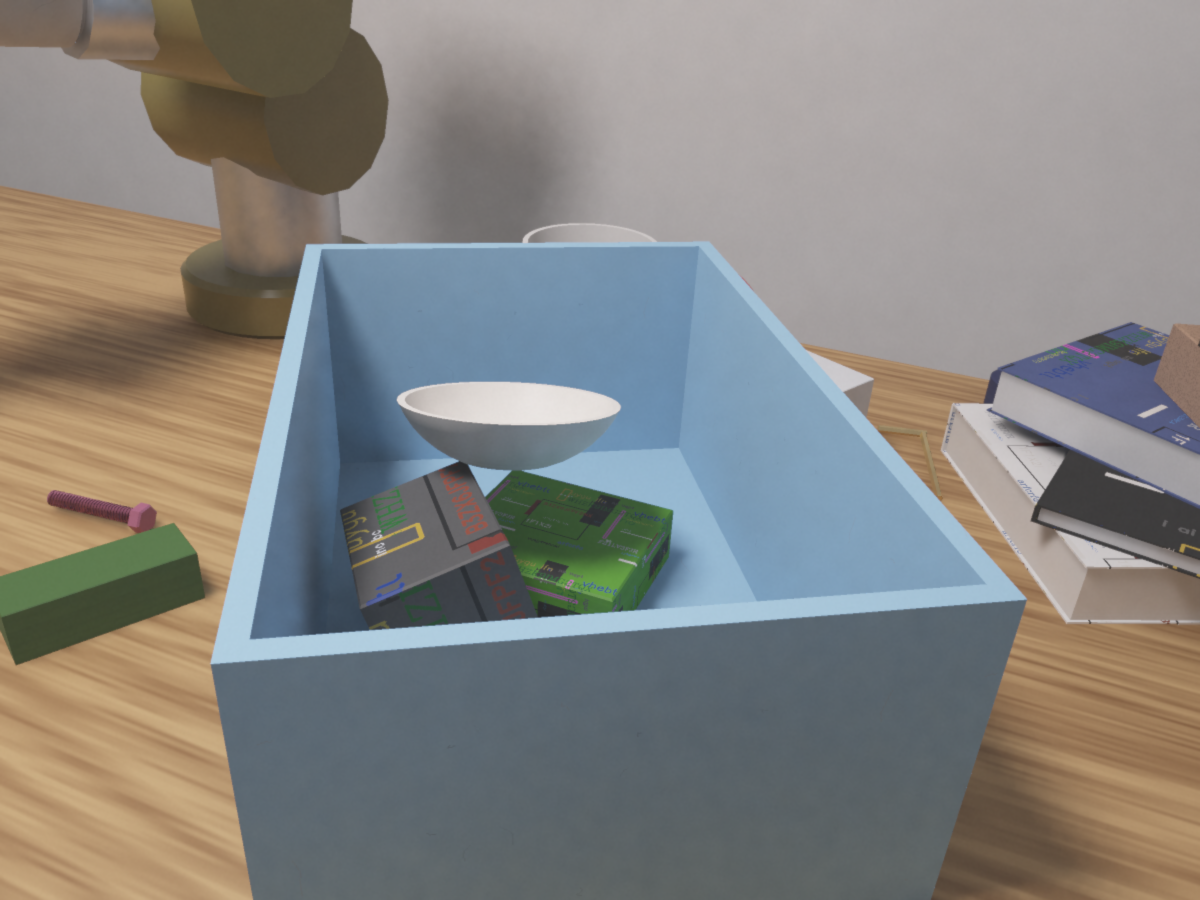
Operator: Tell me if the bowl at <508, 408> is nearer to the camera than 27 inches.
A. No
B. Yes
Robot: B
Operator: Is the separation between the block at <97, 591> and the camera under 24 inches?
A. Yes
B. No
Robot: A
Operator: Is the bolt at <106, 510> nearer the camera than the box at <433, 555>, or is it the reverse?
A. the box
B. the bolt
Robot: A
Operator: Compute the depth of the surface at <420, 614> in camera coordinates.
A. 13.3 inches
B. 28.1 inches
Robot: A
